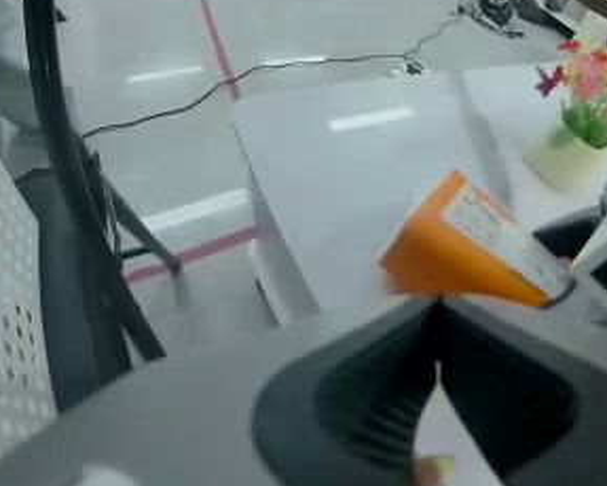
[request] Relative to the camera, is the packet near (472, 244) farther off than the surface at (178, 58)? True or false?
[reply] false
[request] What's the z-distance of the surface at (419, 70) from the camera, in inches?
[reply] Approximately 42.6 inches.
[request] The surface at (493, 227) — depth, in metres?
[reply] I'd estimate 0.202 metres.
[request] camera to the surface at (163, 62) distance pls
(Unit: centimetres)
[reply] That's 102.9 centimetres.
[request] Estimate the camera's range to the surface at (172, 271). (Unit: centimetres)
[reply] It's about 71.5 centimetres away.
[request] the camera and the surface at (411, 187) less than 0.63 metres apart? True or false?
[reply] true
